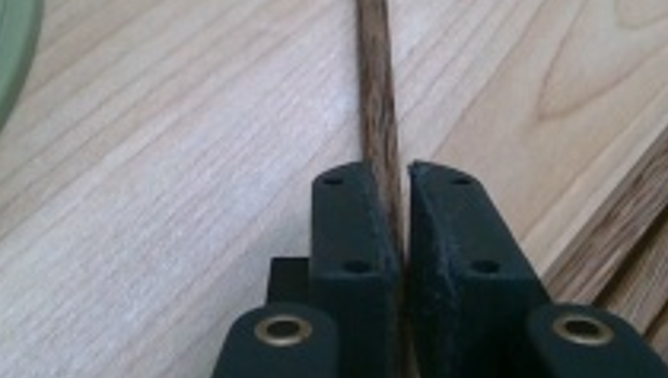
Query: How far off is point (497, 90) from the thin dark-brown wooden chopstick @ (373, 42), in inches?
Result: 1.0
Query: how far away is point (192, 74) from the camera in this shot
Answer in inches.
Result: 5.1
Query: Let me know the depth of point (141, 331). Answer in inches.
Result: 4.2
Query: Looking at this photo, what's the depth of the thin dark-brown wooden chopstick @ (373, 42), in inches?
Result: 5.3
